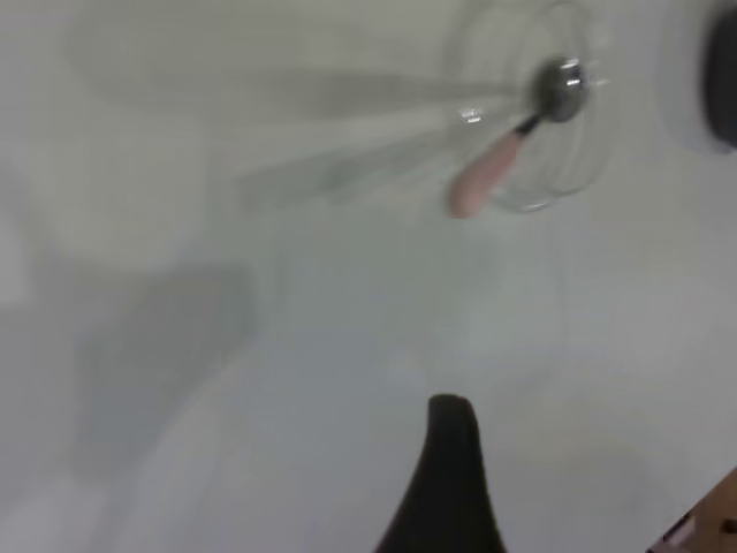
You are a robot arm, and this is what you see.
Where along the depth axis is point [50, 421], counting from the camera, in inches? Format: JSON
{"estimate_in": 7.1}
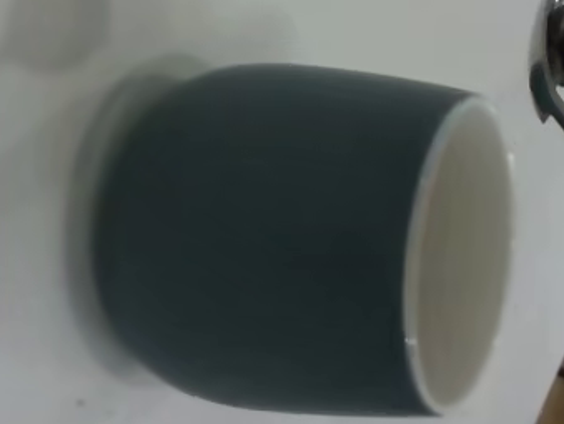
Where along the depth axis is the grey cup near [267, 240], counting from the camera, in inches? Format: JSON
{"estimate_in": 9.3}
